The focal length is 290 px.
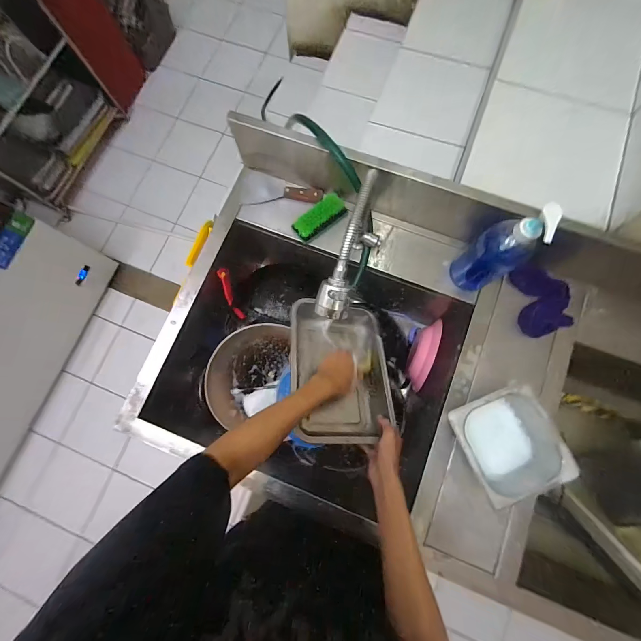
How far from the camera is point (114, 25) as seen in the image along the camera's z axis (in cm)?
145.5

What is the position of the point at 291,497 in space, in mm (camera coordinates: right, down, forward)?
(-59, 359, 595)

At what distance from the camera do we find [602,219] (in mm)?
591

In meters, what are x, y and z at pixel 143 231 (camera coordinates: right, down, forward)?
(-0.951, -0.476, 1.576)

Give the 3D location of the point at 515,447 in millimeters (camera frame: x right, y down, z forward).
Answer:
(370, 242, 557)

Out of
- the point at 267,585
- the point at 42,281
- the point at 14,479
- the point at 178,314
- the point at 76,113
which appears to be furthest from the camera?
the point at 76,113

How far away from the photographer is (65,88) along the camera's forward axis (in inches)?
57.92

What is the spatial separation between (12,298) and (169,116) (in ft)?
4.053

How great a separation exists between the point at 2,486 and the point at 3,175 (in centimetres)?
137.5

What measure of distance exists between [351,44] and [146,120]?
3.899ft

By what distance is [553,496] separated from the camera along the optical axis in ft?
2.213

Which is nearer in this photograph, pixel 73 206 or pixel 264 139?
pixel 264 139

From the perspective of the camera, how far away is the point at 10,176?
1.278m

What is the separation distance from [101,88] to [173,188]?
523 mm

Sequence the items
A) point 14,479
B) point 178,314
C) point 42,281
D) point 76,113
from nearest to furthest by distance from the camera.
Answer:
point 178,314 < point 42,281 < point 14,479 < point 76,113

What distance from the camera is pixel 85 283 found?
4.385ft

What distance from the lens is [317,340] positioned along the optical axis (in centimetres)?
70.3

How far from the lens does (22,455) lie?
132.7 centimetres

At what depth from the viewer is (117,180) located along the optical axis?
1573 mm

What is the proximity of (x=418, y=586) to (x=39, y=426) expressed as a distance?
1.752 metres

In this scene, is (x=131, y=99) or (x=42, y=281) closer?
(x=42, y=281)

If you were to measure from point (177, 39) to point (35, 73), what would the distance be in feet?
2.721

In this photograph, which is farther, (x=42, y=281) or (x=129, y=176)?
(x=129, y=176)
